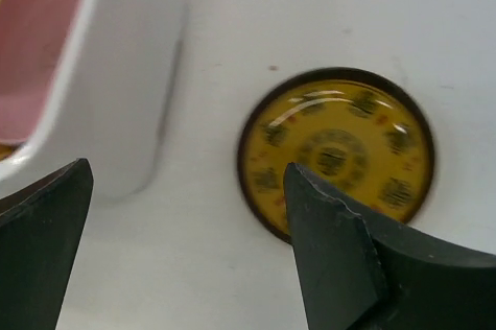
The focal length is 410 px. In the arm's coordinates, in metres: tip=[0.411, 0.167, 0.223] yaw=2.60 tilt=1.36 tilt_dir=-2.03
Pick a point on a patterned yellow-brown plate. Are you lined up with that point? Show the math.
Patterned yellow-brown plate: pixel (336, 150)
Going straight down, the gripper lands at: (292, 255)
Error right in the image ≈ 0.044 m
Error up in the image ≈ 0.079 m
Image right, in the arm's axes = (cos(yaw), sin(yaw)) = (cos(2.60), sin(2.60)) = (-0.857, 0.516)
Image up, in the arm's axes = (-sin(yaw), cos(yaw)) = (-0.516, -0.857)
Move = error right * image right + error up * image up = 0.044 * (-0.857, 0.516) + 0.079 * (-0.516, -0.857) = (-0.078, -0.045) m
New position = tip + move = (0.411, 0.167) + (-0.078, -0.045) = (0.333, 0.122) m
Distance to move = sqrt((-0.078)^2 + (-0.045)^2) = 0.090 m
Lined up (within 0.02 m)? 0.090 >= 0.02, so no
